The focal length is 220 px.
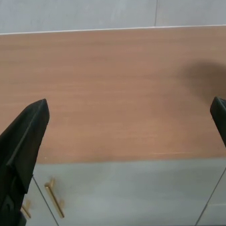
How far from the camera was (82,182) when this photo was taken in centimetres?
40.8

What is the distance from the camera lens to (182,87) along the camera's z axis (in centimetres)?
49.7

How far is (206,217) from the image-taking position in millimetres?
597

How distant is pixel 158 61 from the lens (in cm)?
59.6

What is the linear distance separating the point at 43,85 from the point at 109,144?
0.248m

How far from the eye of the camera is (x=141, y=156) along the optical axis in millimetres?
356

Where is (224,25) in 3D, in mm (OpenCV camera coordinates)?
(416, -326, 799)

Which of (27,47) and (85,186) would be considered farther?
(27,47)

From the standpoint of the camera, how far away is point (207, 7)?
756mm

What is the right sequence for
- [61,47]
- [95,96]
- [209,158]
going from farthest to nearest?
[61,47] → [95,96] → [209,158]

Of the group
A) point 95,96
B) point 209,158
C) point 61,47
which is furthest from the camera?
point 61,47

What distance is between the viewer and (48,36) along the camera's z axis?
0.757 meters

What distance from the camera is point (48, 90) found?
502 mm

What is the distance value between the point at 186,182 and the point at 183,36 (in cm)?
50.6

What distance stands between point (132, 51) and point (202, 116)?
0.316 m

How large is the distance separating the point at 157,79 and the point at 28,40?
47.1 cm

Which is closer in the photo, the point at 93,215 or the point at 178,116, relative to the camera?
the point at 178,116

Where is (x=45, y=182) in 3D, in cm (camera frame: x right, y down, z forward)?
(-12.4, 12.7, 39.9)

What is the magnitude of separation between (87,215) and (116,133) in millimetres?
267

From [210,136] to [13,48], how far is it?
2.056 feet

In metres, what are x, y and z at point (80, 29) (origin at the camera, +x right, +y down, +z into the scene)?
(-0.116, -0.304, 0.786)

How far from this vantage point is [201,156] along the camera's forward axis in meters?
0.354
